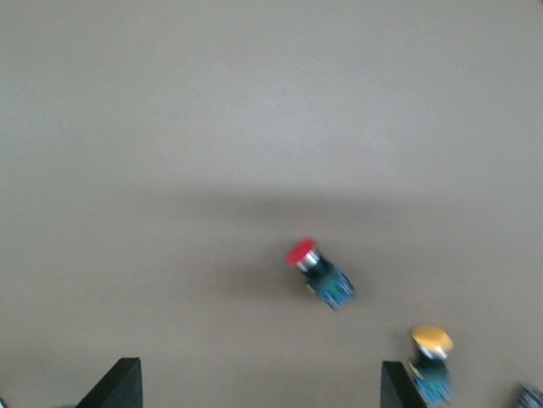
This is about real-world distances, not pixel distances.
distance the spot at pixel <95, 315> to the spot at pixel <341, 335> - 29.7 cm.
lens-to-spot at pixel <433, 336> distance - 45.2 cm.
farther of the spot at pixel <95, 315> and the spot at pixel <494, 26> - The spot at pixel <95, 315>.
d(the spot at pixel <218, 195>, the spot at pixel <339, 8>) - 23.8 cm.
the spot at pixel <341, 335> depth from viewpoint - 47.7 cm.
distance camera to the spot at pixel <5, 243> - 49.2 cm.
